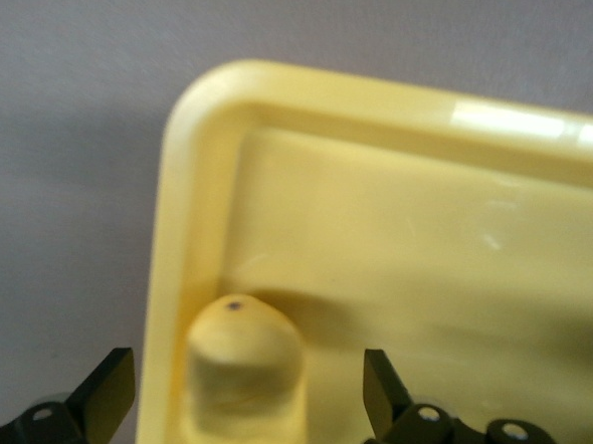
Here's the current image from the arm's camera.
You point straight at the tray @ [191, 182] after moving 1 inch to the left and 3 inches up.
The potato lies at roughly 6 inches from the camera.
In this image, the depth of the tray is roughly 7 inches.
